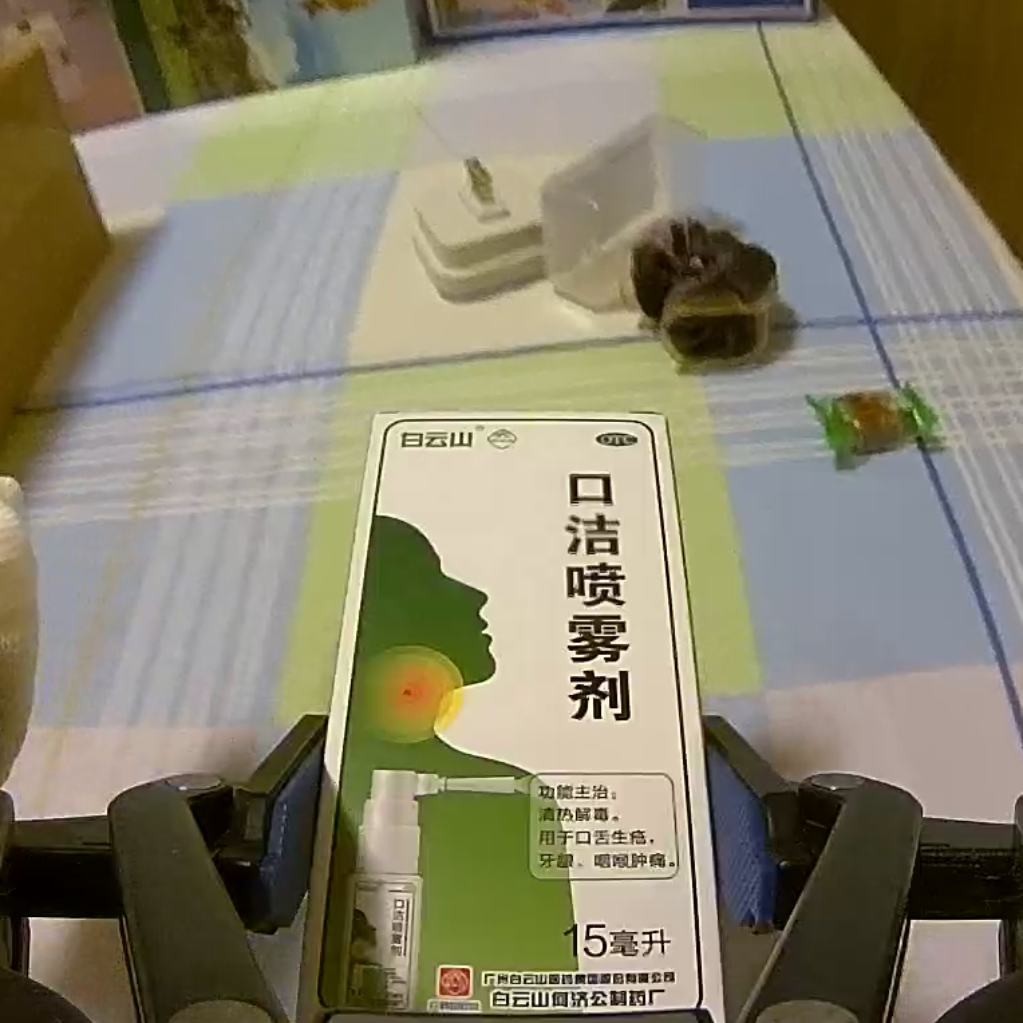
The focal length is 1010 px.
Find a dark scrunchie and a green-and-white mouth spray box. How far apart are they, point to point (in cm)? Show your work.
Dark scrunchie: pixel (710, 288), depth ~ 37.7 cm
Green-and-white mouth spray box: pixel (522, 683), depth ~ 13.4 cm
Gap across the image ~ 13.0 cm
Depth gap = 37.7 - 13.4 = 24.3 cm
Total distance = sqrt(gap across the image**2 + depth gap**2) = sqrt(13.0**2 + 24.3**2) = 27.6 cm
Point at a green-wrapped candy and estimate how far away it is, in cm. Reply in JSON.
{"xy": [873, 422], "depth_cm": 34.9}
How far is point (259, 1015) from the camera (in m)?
0.059
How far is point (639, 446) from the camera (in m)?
0.165
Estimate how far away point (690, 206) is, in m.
0.477
